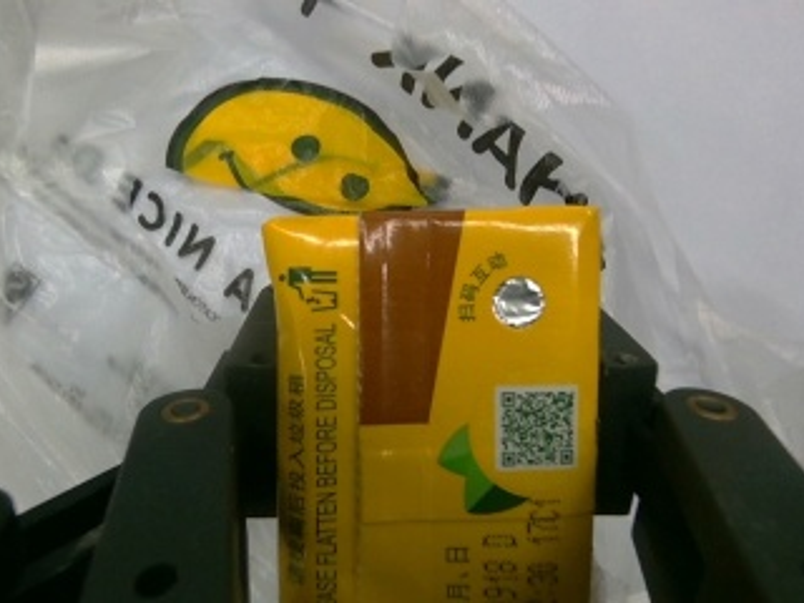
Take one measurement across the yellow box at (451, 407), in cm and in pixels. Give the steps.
Physical size ≈ 4.4 cm
Endpoints: (280, 412), (596, 403)
Apparent size = √((596 − 280)² + (412 − 403)²) = 316 px
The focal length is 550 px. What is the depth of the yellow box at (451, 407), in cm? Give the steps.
Depth = focal length × physical size ÷ apparent size = 550 × 4.4 ÷ 316 = 7.7 cm
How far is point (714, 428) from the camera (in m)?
0.069
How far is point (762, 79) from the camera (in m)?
0.227
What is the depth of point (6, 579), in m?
0.056
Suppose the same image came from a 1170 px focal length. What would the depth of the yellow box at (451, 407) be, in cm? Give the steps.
Depth = focal length × physical size ÷ apparent size = 1170 × 4.4 ÷ 316 = 16.3 cm
